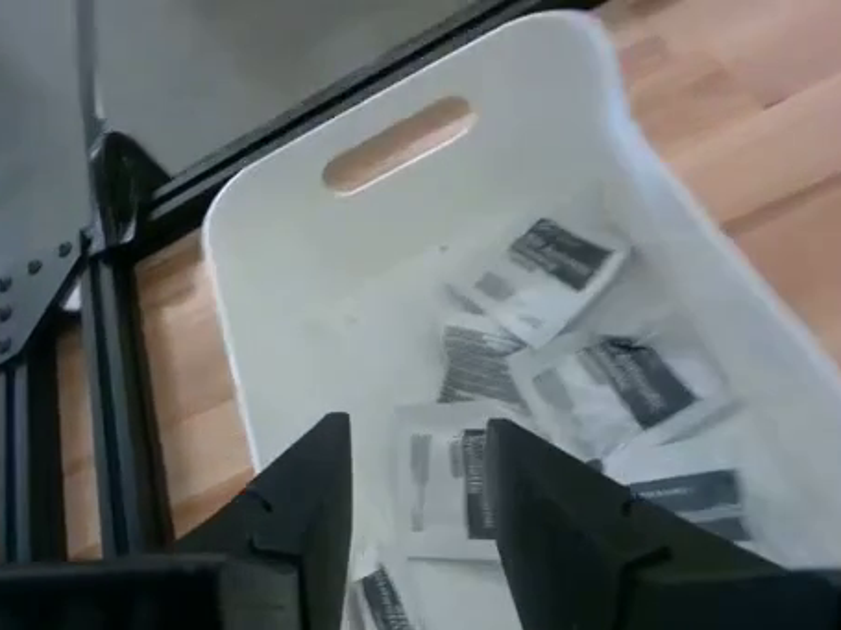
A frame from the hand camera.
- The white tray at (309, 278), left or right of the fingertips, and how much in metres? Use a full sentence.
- The left-right offset of the white tray at (309, 278) with respect to the end effector is 0.033 metres to the left.
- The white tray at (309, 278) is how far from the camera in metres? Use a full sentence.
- The range from the camera to the white tray at (309, 278) is 0.225 metres.
